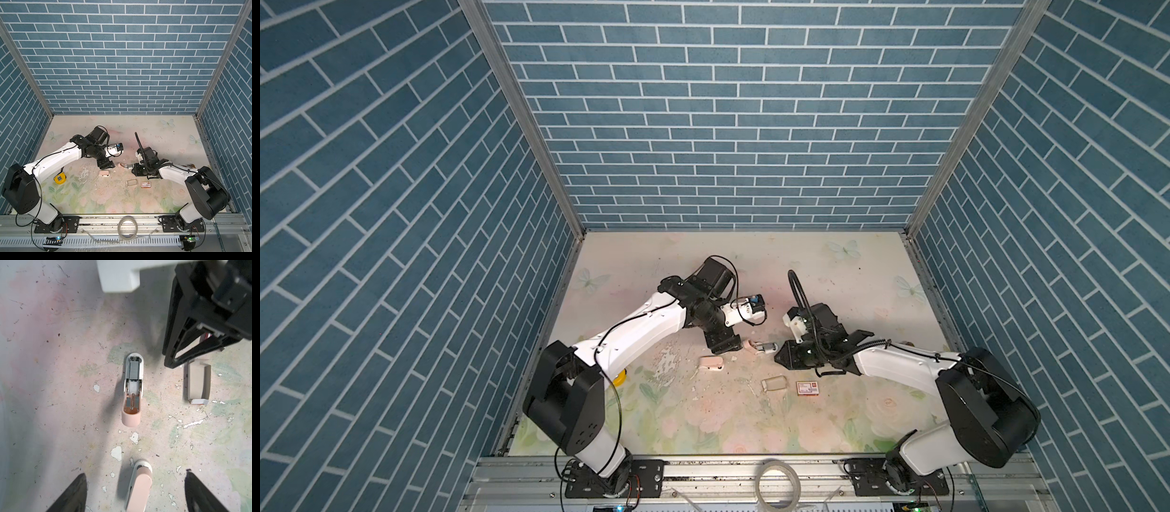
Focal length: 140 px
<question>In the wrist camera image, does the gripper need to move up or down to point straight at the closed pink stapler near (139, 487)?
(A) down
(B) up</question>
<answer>A</answer>
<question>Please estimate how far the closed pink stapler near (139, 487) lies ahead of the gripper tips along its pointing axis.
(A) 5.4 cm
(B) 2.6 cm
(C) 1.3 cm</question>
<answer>A</answer>
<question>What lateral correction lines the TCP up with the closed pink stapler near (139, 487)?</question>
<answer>Right by 0.8 cm.</answer>
